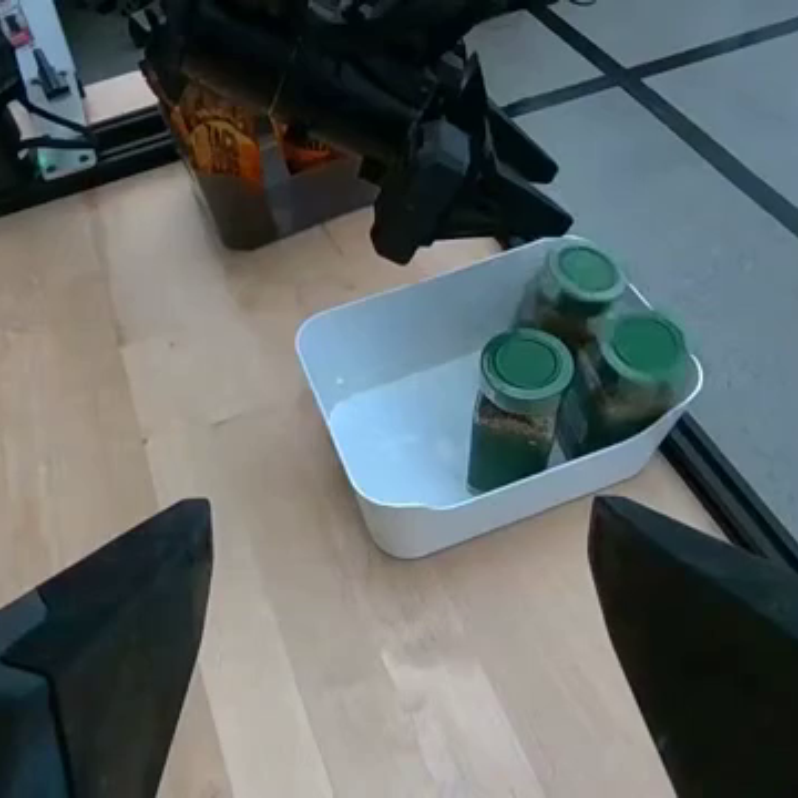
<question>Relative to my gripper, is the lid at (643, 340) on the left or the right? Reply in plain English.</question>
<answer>Easy: right.</answer>
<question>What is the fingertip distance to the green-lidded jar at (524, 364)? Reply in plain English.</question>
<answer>Around 25.8 centimeters to the green-lidded jar at (524, 364).</answer>
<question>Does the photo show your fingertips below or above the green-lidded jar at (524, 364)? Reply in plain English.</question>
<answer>In the photo, the fingertips are below the green-lidded jar at (524, 364).</answer>
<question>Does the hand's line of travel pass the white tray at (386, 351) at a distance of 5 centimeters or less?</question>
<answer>Nope.</answer>
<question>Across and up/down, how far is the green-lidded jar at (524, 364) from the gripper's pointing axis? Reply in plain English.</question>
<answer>Shift 8.3 centimeters right and 5.0 centimeters down.</answer>
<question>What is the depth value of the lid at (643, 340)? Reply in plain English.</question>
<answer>About 35.3 centimeters from the camera.</answer>
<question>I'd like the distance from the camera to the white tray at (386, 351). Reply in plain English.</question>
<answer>46.2 centimeters.</answer>
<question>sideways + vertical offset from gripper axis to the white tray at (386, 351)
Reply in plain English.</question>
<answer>Move 2.4 centimeters right and 7.6 centimeters down.</answer>
